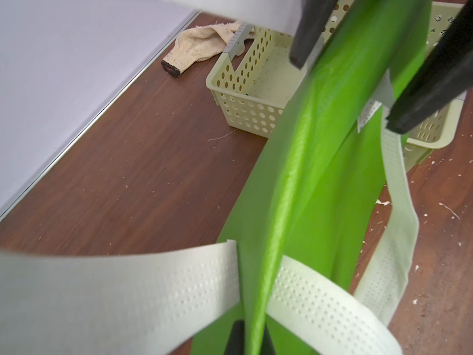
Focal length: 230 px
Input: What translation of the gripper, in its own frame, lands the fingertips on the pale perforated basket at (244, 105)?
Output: Right by 3 mm, then up by 49 mm, then forward by 273 mm.
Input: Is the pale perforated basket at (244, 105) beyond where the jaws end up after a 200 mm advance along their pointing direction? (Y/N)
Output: Y.
